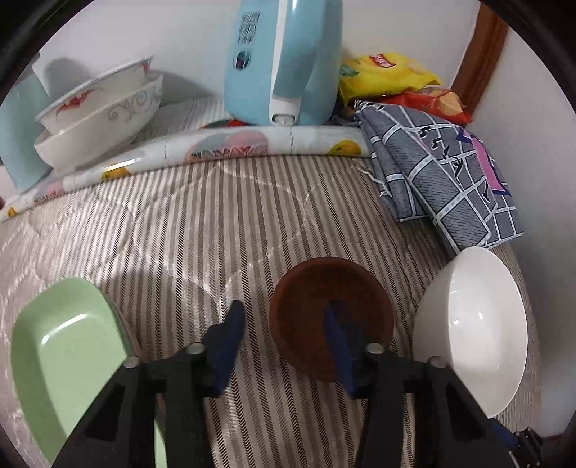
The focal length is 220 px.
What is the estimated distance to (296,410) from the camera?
0.112m

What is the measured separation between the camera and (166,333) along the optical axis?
12.4 centimetres

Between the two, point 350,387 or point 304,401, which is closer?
point 350,387

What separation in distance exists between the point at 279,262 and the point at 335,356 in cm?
8.6

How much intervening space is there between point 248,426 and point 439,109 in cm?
40.1

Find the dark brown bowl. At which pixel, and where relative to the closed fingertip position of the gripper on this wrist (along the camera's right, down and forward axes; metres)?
[324, 288], offset (0.025, -0.011, 0.005)

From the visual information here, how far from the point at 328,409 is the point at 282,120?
258mm

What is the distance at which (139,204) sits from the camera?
17.0cm

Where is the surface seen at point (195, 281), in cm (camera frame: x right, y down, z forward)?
(-6.2, 2.2, 14.5)

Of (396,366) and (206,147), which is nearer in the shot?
(396,366)

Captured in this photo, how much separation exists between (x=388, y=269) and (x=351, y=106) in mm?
238

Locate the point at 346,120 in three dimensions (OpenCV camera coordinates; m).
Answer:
(0.085, -0.176, 0.256)

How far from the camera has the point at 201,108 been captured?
0.266 m

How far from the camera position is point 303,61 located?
4.91 inches

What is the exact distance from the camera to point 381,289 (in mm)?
126

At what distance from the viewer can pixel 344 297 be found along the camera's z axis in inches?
5.34

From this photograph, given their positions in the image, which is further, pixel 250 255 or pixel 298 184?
pixel 298 184

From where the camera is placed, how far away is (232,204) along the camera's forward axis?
182 millimetres
